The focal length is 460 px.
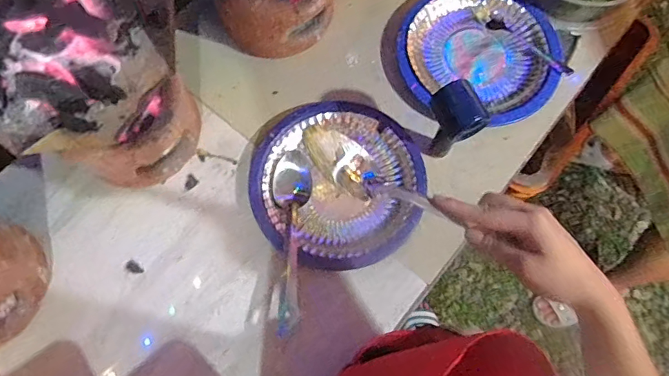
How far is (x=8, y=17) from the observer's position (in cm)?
47.3

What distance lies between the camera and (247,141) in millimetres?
711

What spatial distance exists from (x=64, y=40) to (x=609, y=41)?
0.80m

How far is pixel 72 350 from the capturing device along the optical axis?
61.2cm

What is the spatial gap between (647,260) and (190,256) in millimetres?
1331

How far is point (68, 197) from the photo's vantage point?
681mm

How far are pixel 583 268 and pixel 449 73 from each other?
418mm

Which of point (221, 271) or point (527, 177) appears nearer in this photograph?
point (221, 271)

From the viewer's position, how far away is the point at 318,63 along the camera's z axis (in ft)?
2.51

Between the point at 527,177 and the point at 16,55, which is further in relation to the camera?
the point at 527,177

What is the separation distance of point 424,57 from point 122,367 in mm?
622

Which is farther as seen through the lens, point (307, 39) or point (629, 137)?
point (629, 137)

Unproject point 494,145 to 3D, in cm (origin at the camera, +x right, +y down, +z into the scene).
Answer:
(24.4, -6.6, 70.7)

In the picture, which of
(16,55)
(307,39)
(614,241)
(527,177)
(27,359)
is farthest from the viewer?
(614,241)

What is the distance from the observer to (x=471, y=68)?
29.56 inches

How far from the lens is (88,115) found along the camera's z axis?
48.5 cm

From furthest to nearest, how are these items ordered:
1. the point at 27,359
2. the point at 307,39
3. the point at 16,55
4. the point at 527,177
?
the point at 527,177 → the point at 307,39 → the point at 27,359 → the point at 16,55

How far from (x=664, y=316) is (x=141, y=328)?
141.1 cm

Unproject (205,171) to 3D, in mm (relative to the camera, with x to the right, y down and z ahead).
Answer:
(-196, -25, 699)

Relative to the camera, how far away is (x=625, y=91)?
0.89 meters

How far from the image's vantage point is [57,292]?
0.64 metres

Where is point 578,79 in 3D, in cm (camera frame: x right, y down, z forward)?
(38.5, -17.1, 72.8)

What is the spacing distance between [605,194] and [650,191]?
0.62m
